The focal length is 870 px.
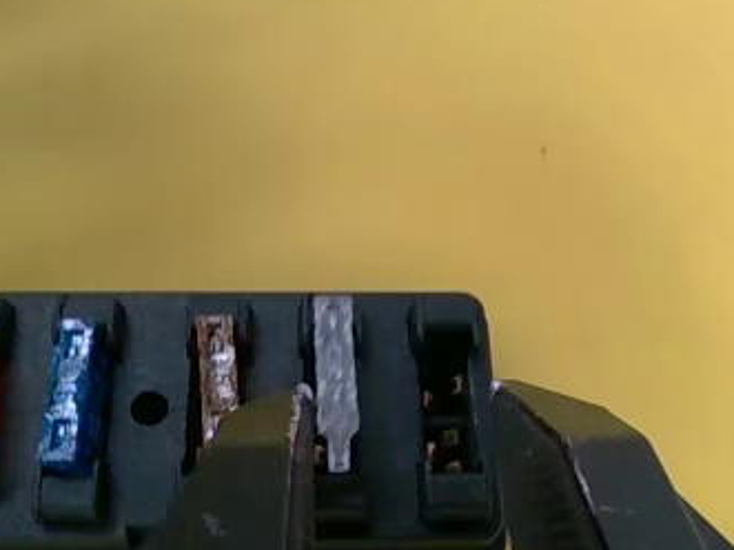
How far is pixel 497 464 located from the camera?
11.2cm

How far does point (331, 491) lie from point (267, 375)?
19mm

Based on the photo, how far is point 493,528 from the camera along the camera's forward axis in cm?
10.9

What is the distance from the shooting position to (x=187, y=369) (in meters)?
0.12

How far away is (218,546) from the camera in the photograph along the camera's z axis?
0.215ft

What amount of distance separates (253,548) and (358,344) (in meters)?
0.06

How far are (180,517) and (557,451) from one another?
33 mm

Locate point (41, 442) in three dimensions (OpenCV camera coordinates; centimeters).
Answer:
(-4.0, 2.1, 10.4)

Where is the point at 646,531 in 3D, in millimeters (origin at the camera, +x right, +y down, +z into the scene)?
(22, 20, 67)

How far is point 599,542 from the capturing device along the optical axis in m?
0.07

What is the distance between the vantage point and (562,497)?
0.07 meters

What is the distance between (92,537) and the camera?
4.11 inches

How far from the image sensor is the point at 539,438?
0.08 metres
